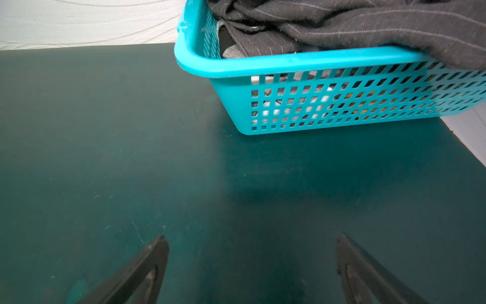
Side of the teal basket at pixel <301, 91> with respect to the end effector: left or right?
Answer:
right
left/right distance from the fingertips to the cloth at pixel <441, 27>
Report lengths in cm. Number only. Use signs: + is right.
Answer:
11.6
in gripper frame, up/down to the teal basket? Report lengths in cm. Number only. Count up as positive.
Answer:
6.1
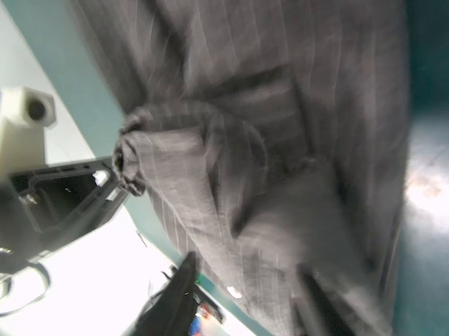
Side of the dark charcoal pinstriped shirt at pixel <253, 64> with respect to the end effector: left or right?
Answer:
right
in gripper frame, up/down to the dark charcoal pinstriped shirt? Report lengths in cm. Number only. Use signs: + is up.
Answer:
7.5
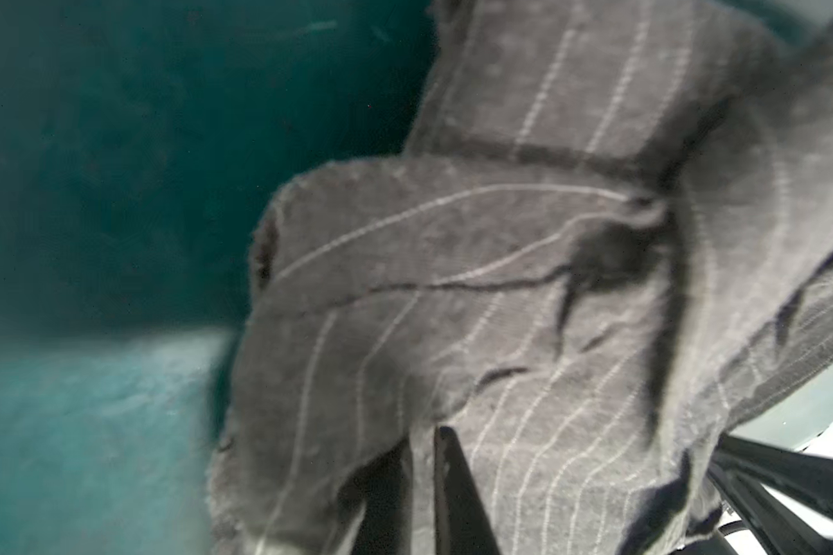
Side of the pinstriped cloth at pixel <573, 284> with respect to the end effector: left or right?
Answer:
right
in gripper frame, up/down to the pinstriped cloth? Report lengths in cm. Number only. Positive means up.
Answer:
4.5
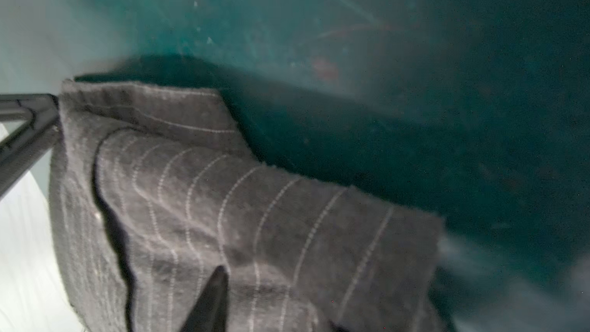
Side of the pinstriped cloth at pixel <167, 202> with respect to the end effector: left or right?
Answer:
left
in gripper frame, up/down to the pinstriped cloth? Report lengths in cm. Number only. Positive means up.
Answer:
2.4
